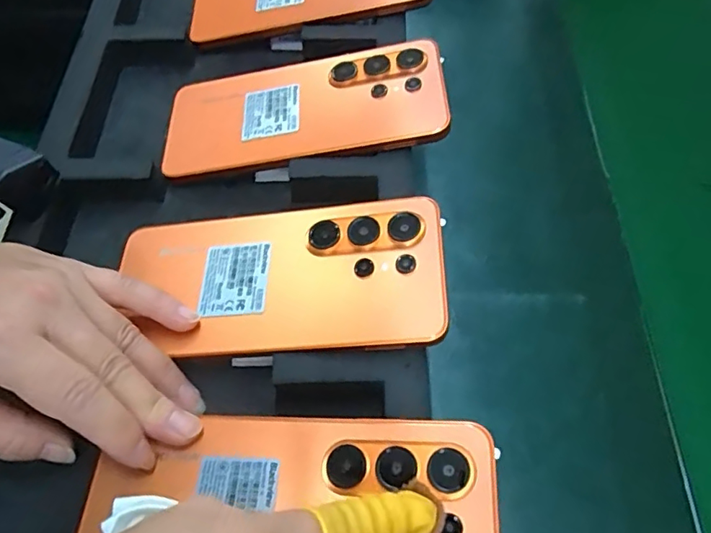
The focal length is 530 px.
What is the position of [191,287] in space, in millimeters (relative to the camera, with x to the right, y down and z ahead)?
(-89, 11, 288)

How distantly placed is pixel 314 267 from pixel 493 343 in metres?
0.146

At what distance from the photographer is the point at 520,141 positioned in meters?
0.433

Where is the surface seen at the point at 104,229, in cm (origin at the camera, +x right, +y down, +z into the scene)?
(-14.4, -2.1, 30.6)

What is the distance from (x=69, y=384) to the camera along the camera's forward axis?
0.206 metres

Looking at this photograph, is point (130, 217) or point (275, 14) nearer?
point (130, 217)

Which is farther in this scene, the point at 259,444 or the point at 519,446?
the point at 519,446

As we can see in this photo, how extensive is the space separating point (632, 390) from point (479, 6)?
373 millimetres

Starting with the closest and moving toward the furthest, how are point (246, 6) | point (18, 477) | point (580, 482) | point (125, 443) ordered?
point (125, 443), point (18, 477), point (580, 482), point (246, 6)

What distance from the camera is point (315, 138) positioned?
1.000 ft

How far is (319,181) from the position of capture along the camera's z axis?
0.298 meters

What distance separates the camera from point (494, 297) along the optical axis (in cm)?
35.9

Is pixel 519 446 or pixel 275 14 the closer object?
pixel 519 446

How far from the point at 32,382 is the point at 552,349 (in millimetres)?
287

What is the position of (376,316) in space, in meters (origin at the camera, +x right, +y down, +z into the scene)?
(0.009, 0.023, 0.240)

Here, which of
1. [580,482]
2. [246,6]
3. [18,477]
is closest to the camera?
[18,477]

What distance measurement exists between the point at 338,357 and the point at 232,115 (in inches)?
6.80

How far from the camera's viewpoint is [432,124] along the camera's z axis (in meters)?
0.289

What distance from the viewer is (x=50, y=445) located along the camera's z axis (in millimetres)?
229

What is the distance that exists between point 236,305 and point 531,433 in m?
0.193

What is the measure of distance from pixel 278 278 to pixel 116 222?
116 mm

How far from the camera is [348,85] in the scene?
0.317 meters

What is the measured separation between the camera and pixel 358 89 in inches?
12.38
